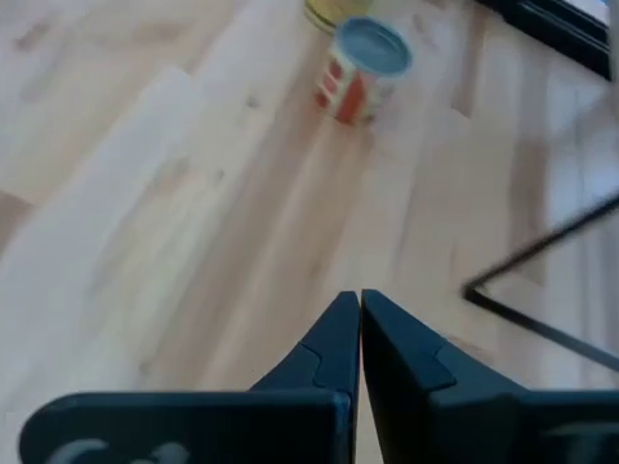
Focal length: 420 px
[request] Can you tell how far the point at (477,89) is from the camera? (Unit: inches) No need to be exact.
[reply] 17 in
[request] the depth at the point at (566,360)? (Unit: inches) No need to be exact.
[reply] 12 in
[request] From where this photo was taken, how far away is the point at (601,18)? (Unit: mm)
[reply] 548 mm
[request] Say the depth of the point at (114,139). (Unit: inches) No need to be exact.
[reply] 11 in
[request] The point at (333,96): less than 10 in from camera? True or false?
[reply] false
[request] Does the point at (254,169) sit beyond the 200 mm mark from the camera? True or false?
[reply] true
